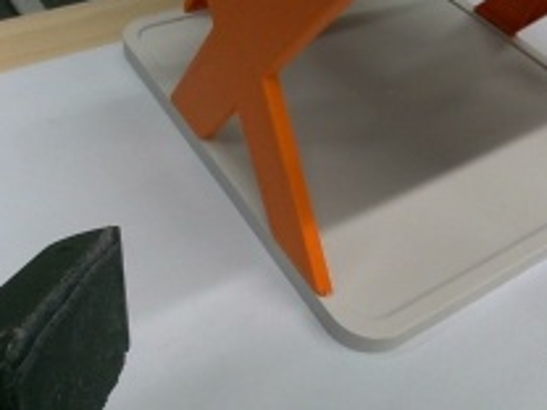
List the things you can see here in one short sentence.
There is an orange angled support, a light grey tray, a white surface, a strip of light wood and a dark gripper finger.
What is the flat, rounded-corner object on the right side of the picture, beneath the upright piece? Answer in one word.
Tray
how much further is pixel (61, 32) than pixel (153, 127) from the cam
[cm] Round it.
9 centimetres.
Which of the point at (474, 153) and pixel (269, 308) is the camera farther from?
The point at (474, 153).
Less than 50 centimetres between the lens and pixel (153, 364)?
Yes.
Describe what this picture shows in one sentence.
A close view shows an orange stand with angled legs on a pale grey tray with rounded corners, resting on a white surface, with a dark gripper tip at the lower left.
